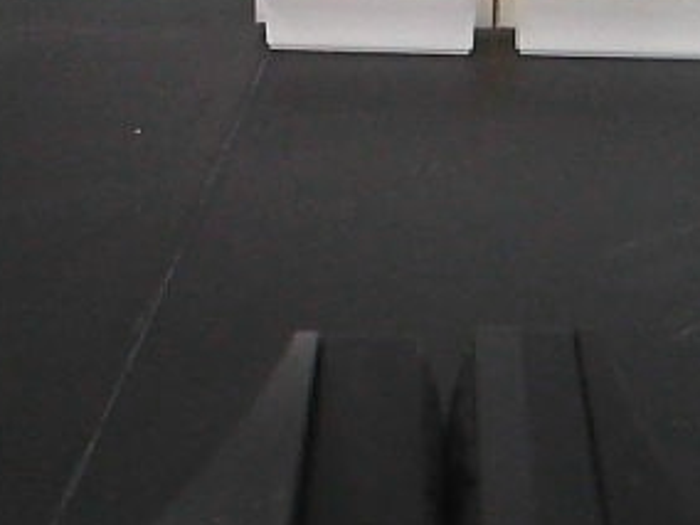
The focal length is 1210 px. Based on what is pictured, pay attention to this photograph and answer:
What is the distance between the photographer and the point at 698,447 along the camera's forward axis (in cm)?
40.8

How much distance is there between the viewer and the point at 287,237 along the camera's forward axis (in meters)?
0.535

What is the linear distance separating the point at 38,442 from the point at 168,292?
0.095m

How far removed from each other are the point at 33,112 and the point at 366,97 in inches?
6.97

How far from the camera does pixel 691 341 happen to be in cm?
46.0

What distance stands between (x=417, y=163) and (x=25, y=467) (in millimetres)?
258

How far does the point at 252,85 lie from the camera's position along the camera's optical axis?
2.257ft

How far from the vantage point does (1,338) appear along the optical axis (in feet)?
1.547

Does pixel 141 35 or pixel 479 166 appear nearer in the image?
pixel 479 166

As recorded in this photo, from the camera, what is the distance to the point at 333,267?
513mm

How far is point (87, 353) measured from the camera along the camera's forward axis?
46.2 centimetres

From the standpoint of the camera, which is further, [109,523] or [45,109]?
[45,109]

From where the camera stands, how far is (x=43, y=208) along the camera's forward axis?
1.842 feet

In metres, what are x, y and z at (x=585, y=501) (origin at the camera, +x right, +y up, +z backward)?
(0.017, -0.017, -0.090)

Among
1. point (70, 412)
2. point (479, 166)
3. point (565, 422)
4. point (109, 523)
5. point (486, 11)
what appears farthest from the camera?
point (486, 11)

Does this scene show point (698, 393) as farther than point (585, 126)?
No

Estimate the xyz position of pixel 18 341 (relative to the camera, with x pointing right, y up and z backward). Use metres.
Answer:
(-0.122, -0.028, -0.471)

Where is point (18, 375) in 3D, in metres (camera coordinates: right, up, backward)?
(-0.116, -0.039, -0.452)

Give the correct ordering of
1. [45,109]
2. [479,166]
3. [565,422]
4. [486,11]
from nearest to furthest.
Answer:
[565,422] < [479,166] < [45,109] < [486,11]

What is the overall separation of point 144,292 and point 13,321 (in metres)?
0.049

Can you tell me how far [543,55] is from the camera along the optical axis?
721 mm

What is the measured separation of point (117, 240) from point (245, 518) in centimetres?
45.6

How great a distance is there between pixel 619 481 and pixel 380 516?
0.018 meters
